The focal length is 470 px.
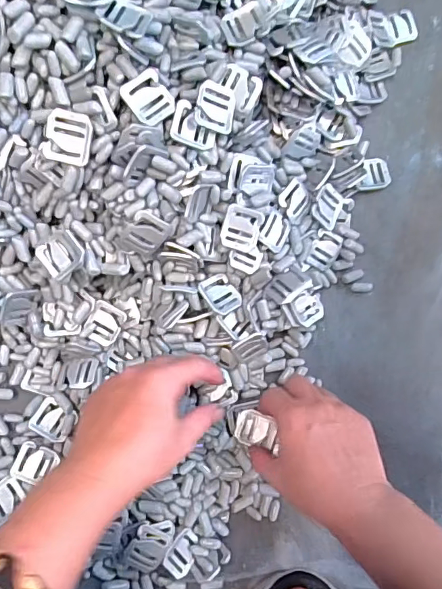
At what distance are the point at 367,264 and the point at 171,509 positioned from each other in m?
0.28

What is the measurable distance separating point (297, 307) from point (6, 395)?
0.26 meters

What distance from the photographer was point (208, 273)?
400 millimetres

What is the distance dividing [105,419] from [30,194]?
0.18 metres

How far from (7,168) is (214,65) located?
0.561ft

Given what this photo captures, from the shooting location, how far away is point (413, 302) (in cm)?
39.9

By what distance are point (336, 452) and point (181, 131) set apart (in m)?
0.25

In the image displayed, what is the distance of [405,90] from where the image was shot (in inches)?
17.60

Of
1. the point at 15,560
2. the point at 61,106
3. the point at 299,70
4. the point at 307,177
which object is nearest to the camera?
the point at 15,560

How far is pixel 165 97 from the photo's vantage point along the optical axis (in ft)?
1.12

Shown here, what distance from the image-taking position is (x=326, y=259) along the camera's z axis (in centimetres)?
42.7

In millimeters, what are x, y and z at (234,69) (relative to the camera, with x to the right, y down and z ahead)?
(10, -168, 352)

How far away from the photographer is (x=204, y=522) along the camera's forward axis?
40.1 centimetres

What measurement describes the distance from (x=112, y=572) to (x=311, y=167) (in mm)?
388

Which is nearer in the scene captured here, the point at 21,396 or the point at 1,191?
the point at 1,191

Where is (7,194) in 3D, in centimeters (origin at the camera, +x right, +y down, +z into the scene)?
(-16.0, -7.5, 35.4)

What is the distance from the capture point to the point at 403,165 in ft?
1.44

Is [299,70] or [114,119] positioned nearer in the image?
[114,119]

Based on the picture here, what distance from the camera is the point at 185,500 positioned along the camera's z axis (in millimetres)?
401

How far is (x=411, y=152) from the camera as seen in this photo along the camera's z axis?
43.7 centimetres

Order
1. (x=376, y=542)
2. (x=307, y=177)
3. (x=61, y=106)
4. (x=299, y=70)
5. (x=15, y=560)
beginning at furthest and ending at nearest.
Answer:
(x=307, y=177) > (x=299, y=70) > (x=61, y=106) > (x=376, y=542) > (x=15, y=560)

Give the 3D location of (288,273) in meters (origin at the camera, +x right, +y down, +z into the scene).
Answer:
(0.058, -0.018, 0.407)

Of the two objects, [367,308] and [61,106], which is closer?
[61,106]
